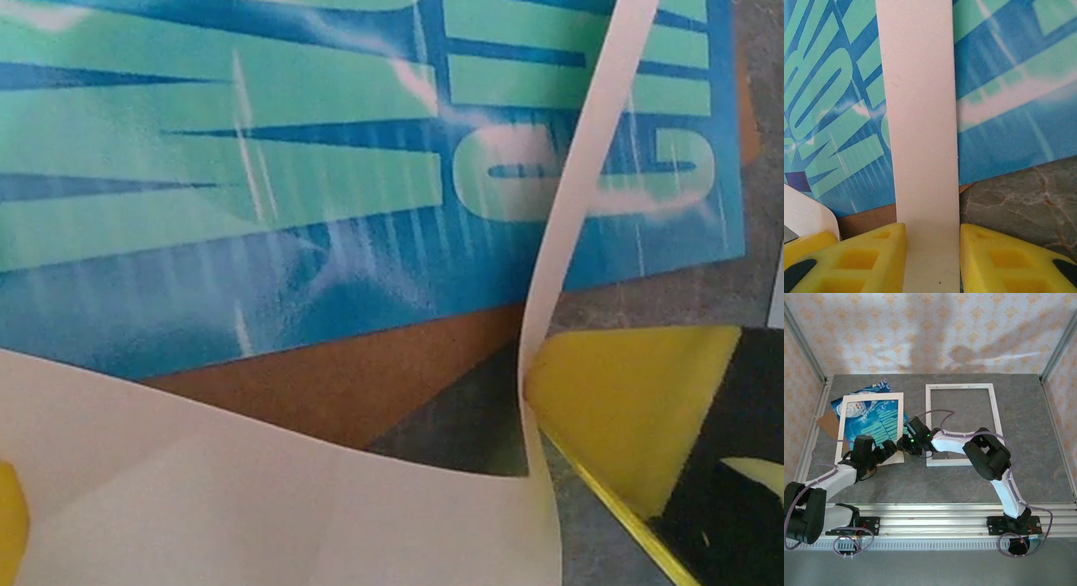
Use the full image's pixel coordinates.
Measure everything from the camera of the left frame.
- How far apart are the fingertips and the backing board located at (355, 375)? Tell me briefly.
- About 3.7 cm straight-line.
